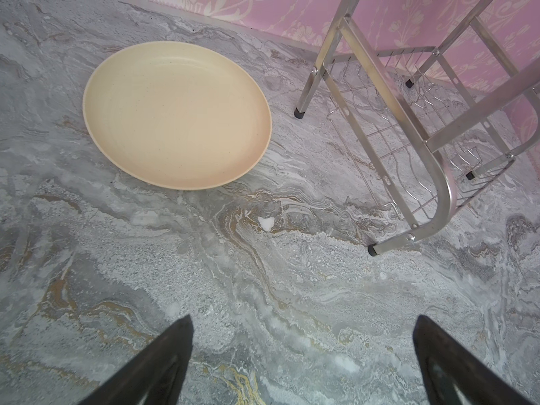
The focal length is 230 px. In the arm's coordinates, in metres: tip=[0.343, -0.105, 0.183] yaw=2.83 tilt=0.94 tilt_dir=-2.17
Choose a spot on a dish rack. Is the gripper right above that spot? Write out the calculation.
Dish rack: pixel (432, 163)
Spot straight below the gripper: (242, 316)
Error right in the picture ≈ 0.137 m
Error up in the picture ≈ 0.119 m
Picture right, in the arm's axes = (cos(yaw), sin(yaw)) = (cos(2.83), sin(2.83)) = (-0.952, 0.307)
Picture up, in the arm's axes = (-sin(yaw), cos(yaw)) = (-0.307, -0.952)
Move = error right × picture right + error up × picture up = 0.137 × (-0.952, 0.307) + 0.119 × (-0.307, -0.952) = (-0.167, -0.071) m
Target = tip + move = (0.343, -0.105) + (-0.167, -0.071) = (0.176, -0.176) m
Distance to move = √((-0.167)² + (-0.071)²) = 0.181 m
Lined up (within 0.02 m)? 0.181 ≥ 0.02, so no
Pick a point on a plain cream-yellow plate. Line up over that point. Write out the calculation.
Plain cream-yellow plate: pixel (175, 110)
Spot straight below the gripper: (242, 316)
Error right in the picture ≈ -0.107 m
Error up in the picture ≈ 0.224 m
Picture right, in the arm's axes = (cos(yaw), sin(yaw)) = (cos(2.83), sin(2.83)) = (-0.952, 0.307)
Picture up, in the arm's axes = (-sin(yaw), cos(yaw)) = (-0.307, -0.952)
Move = error right × picture right + error up × picture up = -0.107 × (-0.952, 0.307) + 0.224 × (-0.307, -0.952) = (0.033, -0.246) m
Target = tip + move = (0.343, -0.105) + (0.033, -0.246) = (0.376, -0.351) m
Distance to move = √(0.033² + (-0.246)²) = 0.248 m
Lined up already (within 0.02 m)? 0.248 ≥ 0.02, so no
